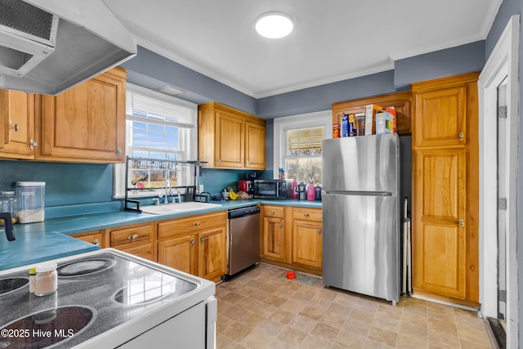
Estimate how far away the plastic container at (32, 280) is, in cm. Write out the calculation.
Edges: (32, 267), (32, 293)
Actual size ≈ 7.7 cm
Size in the image = 293 − 267 = 26 px
Focal length ≈ 260 px
Distance from the camera = focal length × actual size ÷ size in the image = 260 × 7.7 ÷ 26 = 77.0 cm
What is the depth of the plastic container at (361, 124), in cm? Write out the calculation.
Edges: (360, 113), (360, 135)
Actual size ≈ 24.7 cm
Size in the image = 135 − 113 = 22 px
Distance from the camera = focal length × actual size ÷ size in the image = 260 × 24.7 ÷ 22 = 291.9 cm
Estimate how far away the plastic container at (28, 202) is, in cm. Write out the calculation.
Edges: (30, 181), (30, 223)
Actual size ≈ 30.6 cm
Size in the image = 223 − 181 = 42 px
Distance from the camera = focal length × actual size ÷ size in the image = 260 × 30.6 ÷ 42 = 189.4 cm
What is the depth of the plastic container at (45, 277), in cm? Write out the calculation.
Edges: (45, 263), (45, 295)
Actual size ≈ 9.8 cm
Size in the image = 295 − 263 = 32 px
Distance from the camera = focal length × actual size ÷ size in the image = 260 × 9.8 ÷ 32 = 79.6 cm
